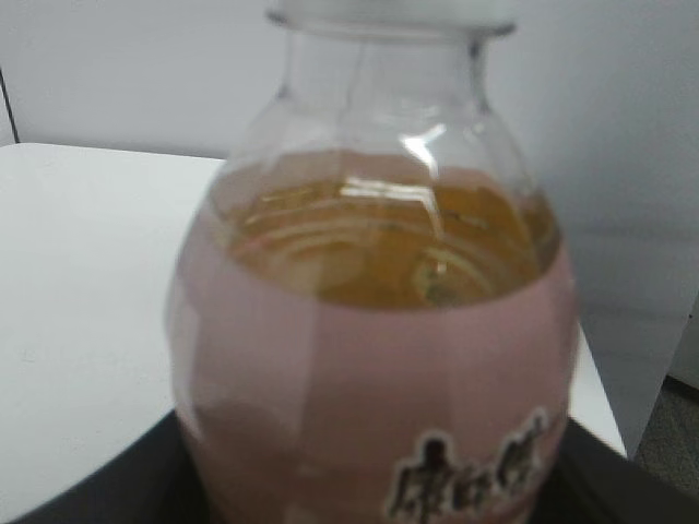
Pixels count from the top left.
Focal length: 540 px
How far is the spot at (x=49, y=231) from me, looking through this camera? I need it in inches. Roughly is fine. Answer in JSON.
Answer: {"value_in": 17}
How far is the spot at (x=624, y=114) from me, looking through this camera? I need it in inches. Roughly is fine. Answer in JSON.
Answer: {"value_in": 20}
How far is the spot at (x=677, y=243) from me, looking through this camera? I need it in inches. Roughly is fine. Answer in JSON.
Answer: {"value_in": 22}
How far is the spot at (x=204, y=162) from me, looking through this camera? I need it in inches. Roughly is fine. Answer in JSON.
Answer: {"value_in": 23}
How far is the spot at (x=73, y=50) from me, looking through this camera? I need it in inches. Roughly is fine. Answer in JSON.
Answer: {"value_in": 23}
